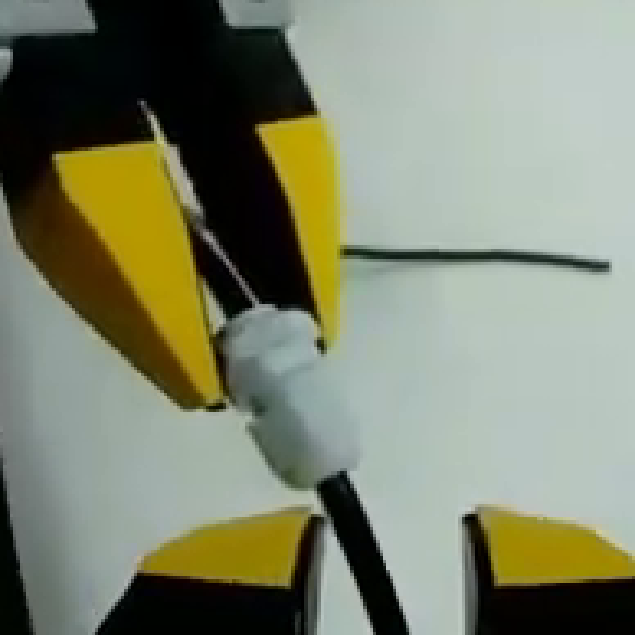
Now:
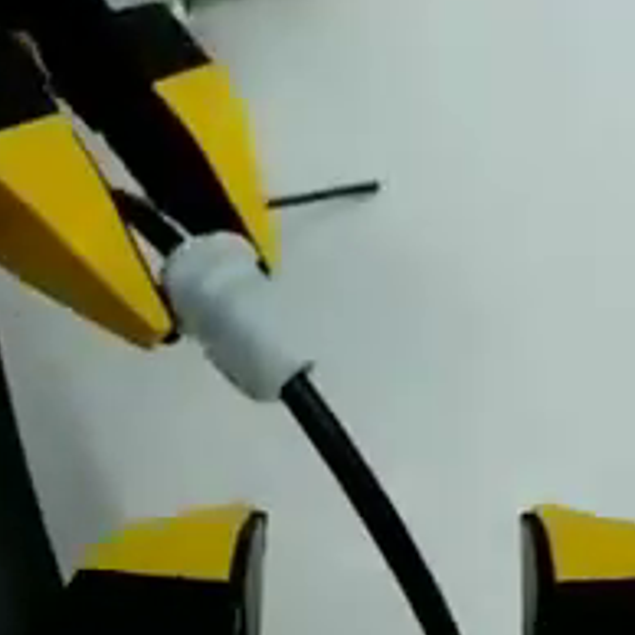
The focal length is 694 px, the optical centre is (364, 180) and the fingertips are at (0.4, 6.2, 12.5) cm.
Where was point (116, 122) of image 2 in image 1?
[206, 158]
